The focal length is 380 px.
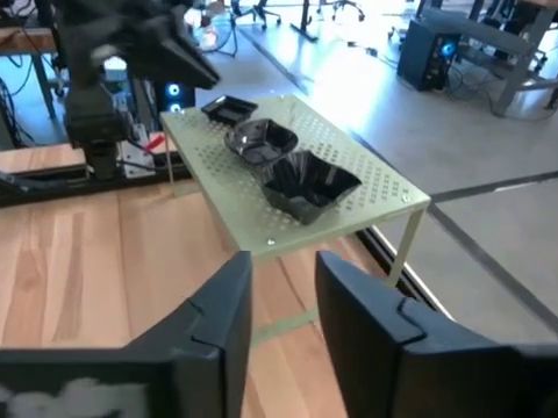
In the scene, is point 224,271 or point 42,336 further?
point 42,336

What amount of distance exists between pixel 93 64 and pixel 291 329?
13.89 inches

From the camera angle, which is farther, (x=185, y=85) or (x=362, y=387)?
(x=185, y=85)

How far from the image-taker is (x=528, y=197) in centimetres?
225.8

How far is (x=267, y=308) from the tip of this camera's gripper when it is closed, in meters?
0.390

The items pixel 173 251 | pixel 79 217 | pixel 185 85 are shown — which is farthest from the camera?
pixel 79 217

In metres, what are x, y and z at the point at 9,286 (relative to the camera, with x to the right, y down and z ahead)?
(-0.354, 0.102, 0.471)

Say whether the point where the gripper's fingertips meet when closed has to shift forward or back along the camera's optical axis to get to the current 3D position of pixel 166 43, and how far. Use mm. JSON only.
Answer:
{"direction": "forward", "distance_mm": 222}

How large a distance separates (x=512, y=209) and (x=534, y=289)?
594 millimetres

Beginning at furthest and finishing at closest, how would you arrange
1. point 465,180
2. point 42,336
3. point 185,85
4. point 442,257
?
point 465,180 → point 442,257 → point 42,336 → point 185,85

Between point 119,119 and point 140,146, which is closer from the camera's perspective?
point 119,119

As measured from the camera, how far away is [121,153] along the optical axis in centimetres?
66.1

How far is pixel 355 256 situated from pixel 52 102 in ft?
8.952

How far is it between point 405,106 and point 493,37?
85.4 cm

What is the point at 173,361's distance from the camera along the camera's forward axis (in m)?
0.034

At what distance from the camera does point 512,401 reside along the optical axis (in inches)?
1.53

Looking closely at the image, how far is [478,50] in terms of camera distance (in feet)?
11.305

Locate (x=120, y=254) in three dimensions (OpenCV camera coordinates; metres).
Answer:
(-0.229, 0.066, 0.531)

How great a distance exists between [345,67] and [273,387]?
3878 millimetres

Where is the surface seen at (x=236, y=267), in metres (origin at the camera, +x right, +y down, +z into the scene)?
(-0.010, 0.014, 0.091)

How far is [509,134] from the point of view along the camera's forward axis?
9.532 feet

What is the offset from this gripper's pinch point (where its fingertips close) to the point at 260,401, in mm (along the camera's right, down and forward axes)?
(-23, 183, 283)

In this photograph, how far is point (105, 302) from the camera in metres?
0.467

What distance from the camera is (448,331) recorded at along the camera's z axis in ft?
0.210

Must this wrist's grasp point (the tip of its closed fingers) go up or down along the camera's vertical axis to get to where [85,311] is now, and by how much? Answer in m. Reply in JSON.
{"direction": "down", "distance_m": 0.110}

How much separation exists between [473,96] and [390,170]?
3.526 meters

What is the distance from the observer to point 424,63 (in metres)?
3.389
